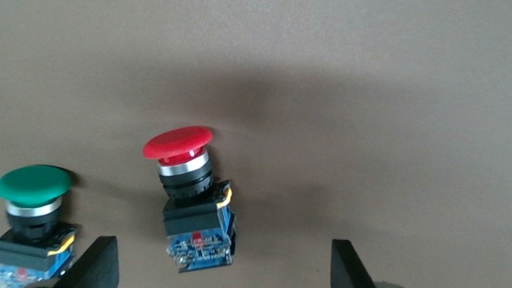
Q1. Which edge of the photo, right or left, is the green-capped button near 33,184 farther from?
A1. right

Q2. Which should a helper touch first if told to work through the objects from right to left in this photo, the red button near 175,147 or the green-capped button near 33,184?
A2. the red button

Q3. Is the red button near 175,147 lost if only the right half of the frame is kept?
A3. yes

